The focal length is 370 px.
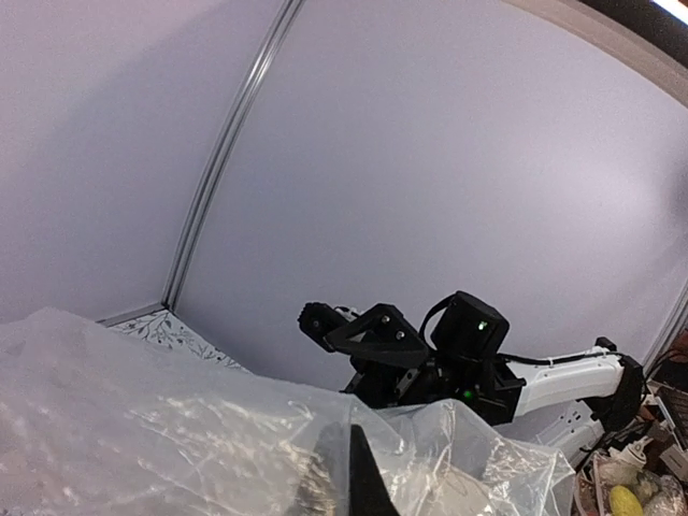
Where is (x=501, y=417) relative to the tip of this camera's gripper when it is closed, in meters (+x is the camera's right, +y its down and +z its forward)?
(0.184, 0.136, 0.270)

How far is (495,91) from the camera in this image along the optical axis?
1.991ft

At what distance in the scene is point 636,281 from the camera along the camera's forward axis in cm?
54.9

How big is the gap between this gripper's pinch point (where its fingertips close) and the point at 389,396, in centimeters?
23.6

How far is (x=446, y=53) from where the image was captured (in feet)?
2.05

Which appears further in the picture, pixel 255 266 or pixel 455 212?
pixel 255 266

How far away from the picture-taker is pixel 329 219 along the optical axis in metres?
0.73

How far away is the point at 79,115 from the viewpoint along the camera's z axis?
16.58 inches

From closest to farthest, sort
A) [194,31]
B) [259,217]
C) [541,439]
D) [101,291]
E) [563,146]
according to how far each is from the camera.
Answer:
[541,439], [194,31], [563,146], [101,291], [259,217]

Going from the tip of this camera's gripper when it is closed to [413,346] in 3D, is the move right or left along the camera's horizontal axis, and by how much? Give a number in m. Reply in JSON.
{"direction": "right", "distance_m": 0.057}

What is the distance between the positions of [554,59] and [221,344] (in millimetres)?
959

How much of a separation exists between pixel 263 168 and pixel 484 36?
0.54 metres

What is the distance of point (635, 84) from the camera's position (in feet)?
1.68

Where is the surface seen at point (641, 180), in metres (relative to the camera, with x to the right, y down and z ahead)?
(0.579, -0.141, 0.531)

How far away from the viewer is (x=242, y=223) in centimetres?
78.8

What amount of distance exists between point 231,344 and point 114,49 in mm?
664

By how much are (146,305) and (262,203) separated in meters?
0.37

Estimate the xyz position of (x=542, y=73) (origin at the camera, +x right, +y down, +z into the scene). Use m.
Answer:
(0.388, -0.345, 0.573)

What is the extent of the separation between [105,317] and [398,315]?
656 millimetres

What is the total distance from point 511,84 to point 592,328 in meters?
0.49

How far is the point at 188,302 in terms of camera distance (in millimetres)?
854

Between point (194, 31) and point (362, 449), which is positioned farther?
point (194, 31)

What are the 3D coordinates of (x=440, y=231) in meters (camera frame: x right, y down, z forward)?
(0.186, -0.040, 0.664)

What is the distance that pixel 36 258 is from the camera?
448 millimetres

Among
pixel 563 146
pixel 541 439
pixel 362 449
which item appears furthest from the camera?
pixel 563 146

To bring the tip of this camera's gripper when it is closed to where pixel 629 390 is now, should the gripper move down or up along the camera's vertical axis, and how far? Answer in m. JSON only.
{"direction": "down", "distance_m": 0.138}

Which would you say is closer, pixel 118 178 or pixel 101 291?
pixel 118 178
